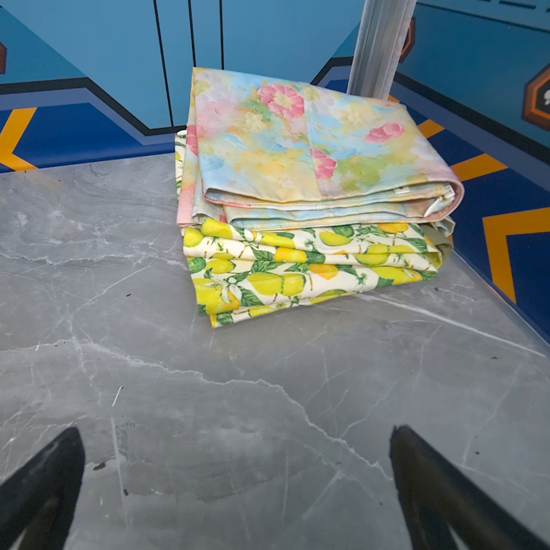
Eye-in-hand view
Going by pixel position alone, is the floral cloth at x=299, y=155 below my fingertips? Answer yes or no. no
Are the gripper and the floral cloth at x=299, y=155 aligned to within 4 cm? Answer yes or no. no
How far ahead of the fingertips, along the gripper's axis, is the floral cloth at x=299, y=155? 21.3 cm
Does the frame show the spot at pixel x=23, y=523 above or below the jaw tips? below
